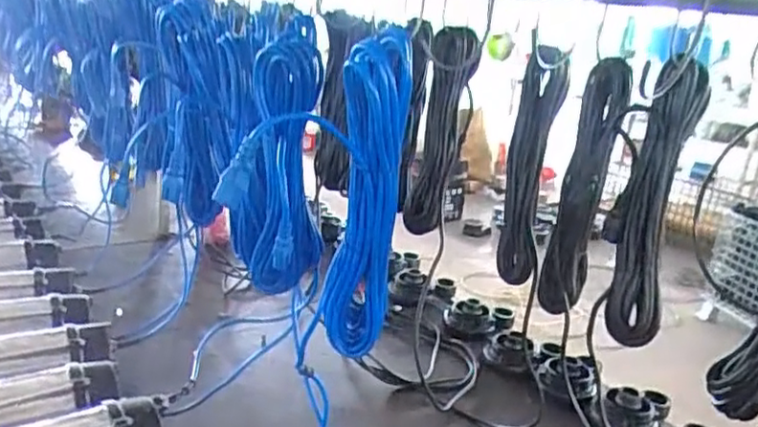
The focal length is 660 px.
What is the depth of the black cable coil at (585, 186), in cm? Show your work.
Opposite edges: (615, 57), (553, 314)
Actual size ~ 36.0 cm
Size in the image = sqrt((615 - 553)**2 + (314 - 57)**2) = 264 px
Depth = focal length * actual size / size in the image = 660 * 36.0 / 264 = 90.0 cm
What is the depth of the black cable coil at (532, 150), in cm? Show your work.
Opposite edges: (552, 46), (506, 283)
Actual size ~ 34.6 cm
Size in the image = sqrt((552 - 506)**2 + (283 - 46)**2) = 241 px
Depth = focal length * actual size / size in the image = 660 * 34.6 / 241 = 94.8 cm
